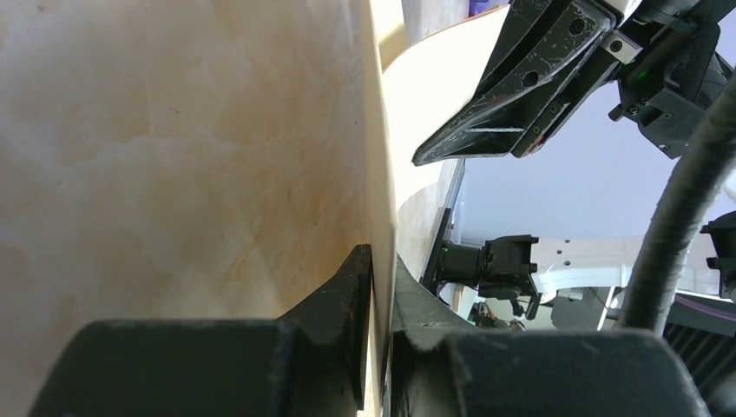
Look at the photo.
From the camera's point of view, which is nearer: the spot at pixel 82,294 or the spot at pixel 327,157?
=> Should be the spot at pixel 82,294.
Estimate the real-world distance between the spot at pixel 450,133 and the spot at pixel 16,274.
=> approx 20.3 cm
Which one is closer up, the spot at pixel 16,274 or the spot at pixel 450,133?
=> Looks like the spot at pixel 16,274.
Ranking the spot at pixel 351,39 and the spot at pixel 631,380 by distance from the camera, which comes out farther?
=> That's the spot at pixel 351,39.
